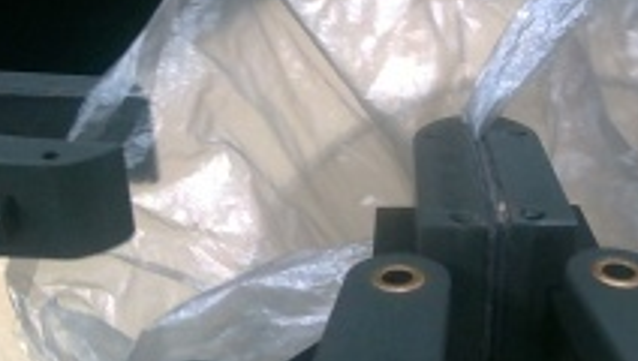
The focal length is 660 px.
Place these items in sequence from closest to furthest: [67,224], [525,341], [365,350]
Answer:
[365,350] < [525,341] < [67,224]

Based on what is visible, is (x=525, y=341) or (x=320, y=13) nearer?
(x=525, y=341)

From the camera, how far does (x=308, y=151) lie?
159 mm

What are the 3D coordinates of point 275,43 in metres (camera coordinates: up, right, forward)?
(0.034, -0.010, 0.162)

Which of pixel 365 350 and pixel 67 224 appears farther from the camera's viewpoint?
pixel 67 224

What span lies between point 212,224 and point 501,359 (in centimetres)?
9.3

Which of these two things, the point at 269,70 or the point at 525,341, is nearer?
the point at 525,341

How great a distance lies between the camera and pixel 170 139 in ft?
0.534

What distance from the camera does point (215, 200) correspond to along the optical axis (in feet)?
0.533

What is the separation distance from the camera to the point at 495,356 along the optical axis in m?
0.085

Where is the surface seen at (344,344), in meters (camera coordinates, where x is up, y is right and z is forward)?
(-0.015, 0.003, 0.062)

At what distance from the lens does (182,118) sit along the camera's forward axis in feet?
0.531

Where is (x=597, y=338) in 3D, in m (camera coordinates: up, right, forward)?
(-0.016, 0.027, 0.062)

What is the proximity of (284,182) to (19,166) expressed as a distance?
56mm

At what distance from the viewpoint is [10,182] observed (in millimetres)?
137

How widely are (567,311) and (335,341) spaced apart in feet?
0.087

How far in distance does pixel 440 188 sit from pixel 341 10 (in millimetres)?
86

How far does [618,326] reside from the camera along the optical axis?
6.2cm

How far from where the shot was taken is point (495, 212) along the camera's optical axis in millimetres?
83

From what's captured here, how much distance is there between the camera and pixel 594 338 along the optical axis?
63 mm

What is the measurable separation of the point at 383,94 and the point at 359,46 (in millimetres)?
16

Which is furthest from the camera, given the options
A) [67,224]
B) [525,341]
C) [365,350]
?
[67,224]
